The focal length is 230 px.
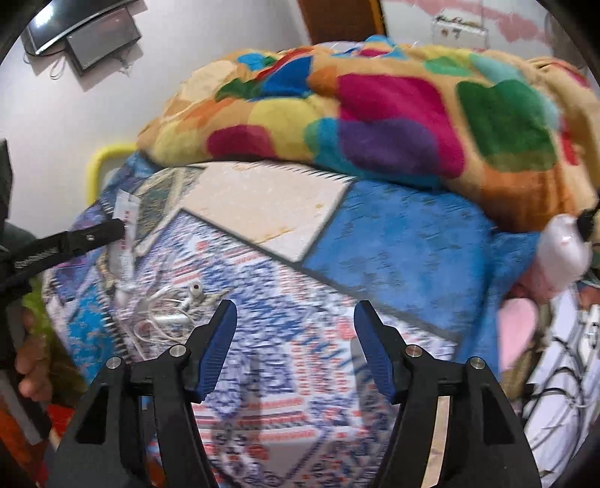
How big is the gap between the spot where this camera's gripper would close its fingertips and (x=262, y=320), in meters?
0.049

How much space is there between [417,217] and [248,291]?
15.5 cm

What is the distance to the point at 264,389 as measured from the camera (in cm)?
13.8

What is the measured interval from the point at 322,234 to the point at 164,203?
261mm

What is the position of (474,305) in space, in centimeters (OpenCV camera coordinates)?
(13.1, 4.1, 12.5)

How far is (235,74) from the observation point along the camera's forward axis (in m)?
0.461

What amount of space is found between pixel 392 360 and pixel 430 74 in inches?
12.70

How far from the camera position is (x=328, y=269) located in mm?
175

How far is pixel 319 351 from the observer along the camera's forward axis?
0.471ft

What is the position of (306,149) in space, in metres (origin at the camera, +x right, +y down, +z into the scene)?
(0.018, -0.130, 0.285)

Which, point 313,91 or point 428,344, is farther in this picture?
point 313,91

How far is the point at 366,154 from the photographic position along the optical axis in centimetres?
24.0

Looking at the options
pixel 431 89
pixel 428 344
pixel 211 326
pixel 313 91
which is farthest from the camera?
pixel 313 91

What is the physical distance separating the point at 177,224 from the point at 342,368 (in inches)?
9.77

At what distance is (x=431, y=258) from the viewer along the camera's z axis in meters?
0.154

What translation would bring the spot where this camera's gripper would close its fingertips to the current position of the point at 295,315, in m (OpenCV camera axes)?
(0.001, 0.011, 0.033)

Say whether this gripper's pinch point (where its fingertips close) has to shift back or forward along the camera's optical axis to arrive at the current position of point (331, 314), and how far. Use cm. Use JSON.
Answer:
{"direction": "forward", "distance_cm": 2.6}

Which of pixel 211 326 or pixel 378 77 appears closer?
pixel 211 326

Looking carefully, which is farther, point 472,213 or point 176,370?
point 472,213

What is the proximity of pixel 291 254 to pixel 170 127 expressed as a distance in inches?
18.26

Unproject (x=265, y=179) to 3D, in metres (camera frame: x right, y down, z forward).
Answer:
(-0.031, -0.078, 0.257)

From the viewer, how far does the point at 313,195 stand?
0.729 ft

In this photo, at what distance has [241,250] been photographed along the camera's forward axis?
0.210m

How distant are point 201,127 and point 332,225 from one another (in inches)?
12.69

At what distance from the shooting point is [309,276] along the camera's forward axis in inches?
6.94

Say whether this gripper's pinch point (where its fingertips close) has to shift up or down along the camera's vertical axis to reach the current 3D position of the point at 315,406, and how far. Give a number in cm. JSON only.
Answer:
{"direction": "down", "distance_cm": 6.5}

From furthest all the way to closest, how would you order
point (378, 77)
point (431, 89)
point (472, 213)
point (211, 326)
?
point (378, 77) > point (431, 89) > point (472, 213) > point (211, 326)
